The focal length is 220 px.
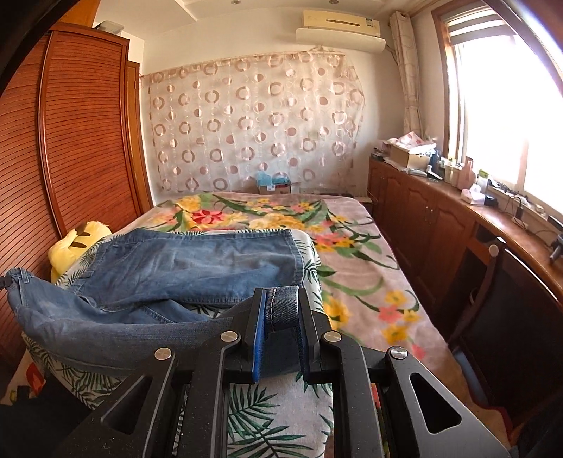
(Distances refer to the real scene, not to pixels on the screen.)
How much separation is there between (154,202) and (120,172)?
1.243 metres

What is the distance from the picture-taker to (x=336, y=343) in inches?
2.71

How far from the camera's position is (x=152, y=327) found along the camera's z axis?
140 mm

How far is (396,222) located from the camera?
5.084ft

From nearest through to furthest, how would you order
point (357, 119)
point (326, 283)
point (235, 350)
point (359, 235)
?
point (235, 350), point (326, 283), point (359, 235), point (357, 119)

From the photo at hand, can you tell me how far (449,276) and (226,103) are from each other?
224.8 cm

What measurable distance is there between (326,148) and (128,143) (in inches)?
66.85

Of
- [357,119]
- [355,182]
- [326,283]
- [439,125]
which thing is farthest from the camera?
[355,182]

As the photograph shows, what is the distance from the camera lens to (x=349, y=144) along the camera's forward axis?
1.877m

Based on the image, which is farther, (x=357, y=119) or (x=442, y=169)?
(x=357, y=119)

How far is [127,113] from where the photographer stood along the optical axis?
3.339ft

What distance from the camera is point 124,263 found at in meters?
0.381

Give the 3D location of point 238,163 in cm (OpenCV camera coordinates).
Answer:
(-40.9, -78.3, 204.0)

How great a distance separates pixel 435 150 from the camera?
1290 millimetres

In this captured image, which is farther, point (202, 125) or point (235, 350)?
point (202, 125)

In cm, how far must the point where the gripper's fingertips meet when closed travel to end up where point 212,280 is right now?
23.1

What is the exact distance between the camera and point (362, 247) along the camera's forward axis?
3.104ft

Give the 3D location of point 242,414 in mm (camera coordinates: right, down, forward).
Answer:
(-40, 188, 183)

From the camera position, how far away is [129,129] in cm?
108.4

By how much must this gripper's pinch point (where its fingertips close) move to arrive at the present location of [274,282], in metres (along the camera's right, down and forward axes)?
(-0.009, 0.028, 0.228)

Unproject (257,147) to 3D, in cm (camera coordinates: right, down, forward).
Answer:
(-21.3, -92.7, 197.2)

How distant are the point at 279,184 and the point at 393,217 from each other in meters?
1.058

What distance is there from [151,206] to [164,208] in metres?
1.180

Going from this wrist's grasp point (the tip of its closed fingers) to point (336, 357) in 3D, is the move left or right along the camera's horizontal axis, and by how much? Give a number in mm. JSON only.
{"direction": "right", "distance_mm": 18}

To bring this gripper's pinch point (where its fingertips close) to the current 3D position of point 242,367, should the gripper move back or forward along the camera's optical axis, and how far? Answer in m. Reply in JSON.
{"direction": "back", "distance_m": 0.067}

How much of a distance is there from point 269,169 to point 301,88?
0.885 meters

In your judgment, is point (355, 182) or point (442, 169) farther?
point (355, 182)
